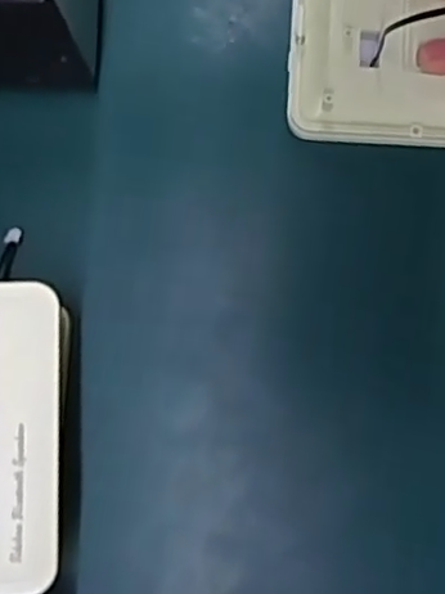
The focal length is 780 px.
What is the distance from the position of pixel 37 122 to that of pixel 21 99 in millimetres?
11

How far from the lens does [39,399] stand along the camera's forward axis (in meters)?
0.266

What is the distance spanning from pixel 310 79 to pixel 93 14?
90mm

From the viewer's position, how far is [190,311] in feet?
0.999

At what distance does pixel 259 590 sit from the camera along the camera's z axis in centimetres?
29.1

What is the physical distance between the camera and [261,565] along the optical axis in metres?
0.291

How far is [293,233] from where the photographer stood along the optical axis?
1.008 ft

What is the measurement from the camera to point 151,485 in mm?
294

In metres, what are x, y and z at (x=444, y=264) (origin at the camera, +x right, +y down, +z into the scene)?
(0.087, -0.013, 0.301)

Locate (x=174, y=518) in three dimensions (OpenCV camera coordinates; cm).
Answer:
(-1.7, 7.9, 29.3)

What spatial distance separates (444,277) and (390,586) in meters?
0.115

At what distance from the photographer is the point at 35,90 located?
1.005ft

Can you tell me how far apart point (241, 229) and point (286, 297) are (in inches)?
1.27

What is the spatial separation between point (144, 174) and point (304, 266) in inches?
2.86

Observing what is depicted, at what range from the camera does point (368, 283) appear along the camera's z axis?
0.304m

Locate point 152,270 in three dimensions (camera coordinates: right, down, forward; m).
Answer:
(-0.027, -0.011, 0.306)

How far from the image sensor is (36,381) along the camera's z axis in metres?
0.266

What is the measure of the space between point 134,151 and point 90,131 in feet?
0.062
